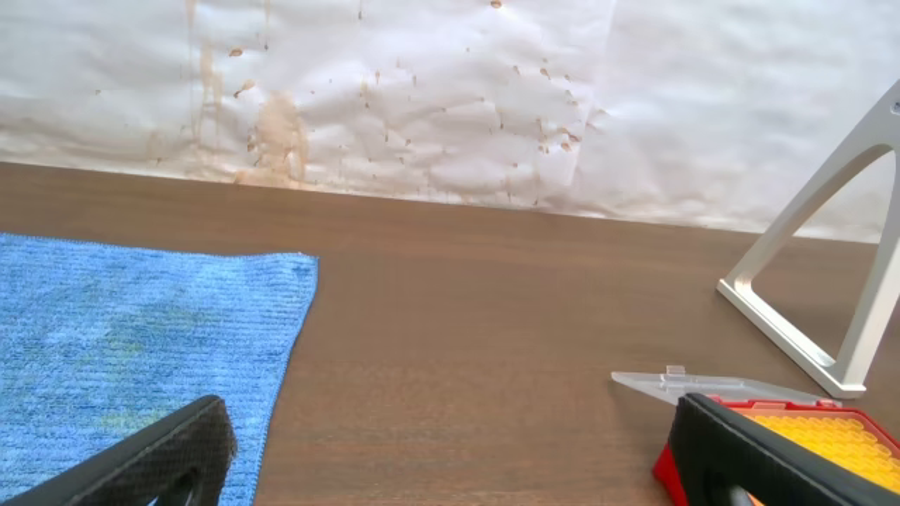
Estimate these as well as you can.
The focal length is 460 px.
(1) Must the jaws be moved left so they line up with the tip box at (x=823, y=427)? Yes or no?
Solution: no
(2) left/right distance from the fingertips to the cloth at (x=128, y=353)
Solution: Around 22.7 centimeters to the left.
(3) Are my fingertips within 30 centimeters of the stand leg at (x=875, y=293)? Yes or no?
Solution: no
(4) How far up or down in the gripper frame must the TCP shift to be aligned with the tip box at (x=823, y=427)?
Solution: Jog 14.2 centimeters down.
